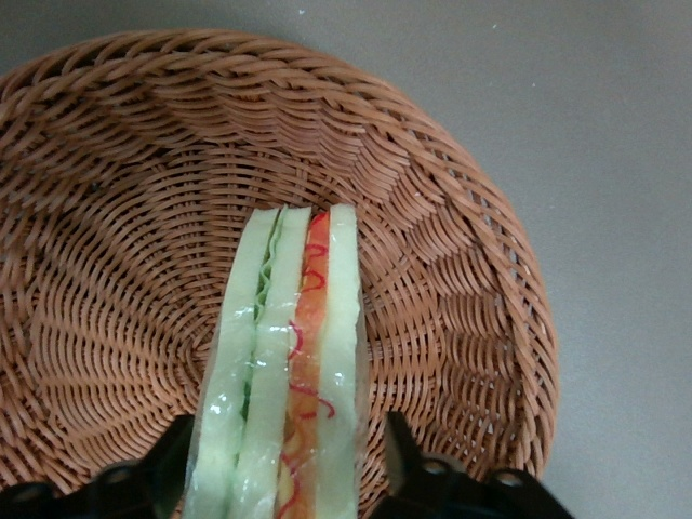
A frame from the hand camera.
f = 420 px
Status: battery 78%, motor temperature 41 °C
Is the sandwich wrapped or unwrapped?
Wrapped in clear plastic

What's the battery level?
The battery is at 78%.

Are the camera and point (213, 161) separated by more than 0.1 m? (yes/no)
Yes

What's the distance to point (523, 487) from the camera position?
0.102 m

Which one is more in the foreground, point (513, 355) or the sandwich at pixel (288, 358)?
The sandwich at pixel (288, 358)

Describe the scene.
A sandwich in clear plastic wrap is in a round, brown wicker basket on a plain grey surface. It shows pale bread, a frilly green layer and an orange-red filling with red squiggles. Two black gripper fingers reach in from the bottom of the view, one on each side of it.

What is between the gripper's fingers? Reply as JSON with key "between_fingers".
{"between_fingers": "wrapped sandwich"}

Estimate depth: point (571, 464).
0.244 m

